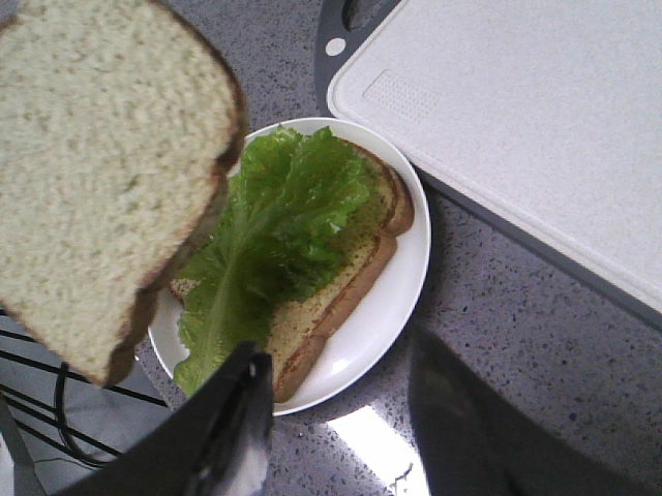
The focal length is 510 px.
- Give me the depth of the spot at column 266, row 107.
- 37.8cm.
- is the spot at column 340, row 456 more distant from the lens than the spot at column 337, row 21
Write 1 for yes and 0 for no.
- 0
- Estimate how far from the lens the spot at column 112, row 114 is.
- 12.5cm.
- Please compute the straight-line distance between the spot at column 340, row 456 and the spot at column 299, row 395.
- 3.6cm.
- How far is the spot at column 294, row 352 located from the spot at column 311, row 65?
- 21.9cm.
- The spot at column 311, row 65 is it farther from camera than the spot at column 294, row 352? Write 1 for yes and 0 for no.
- 1
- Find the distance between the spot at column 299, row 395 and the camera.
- 26.2cm.
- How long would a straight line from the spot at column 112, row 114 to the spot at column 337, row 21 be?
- 28.4cm.
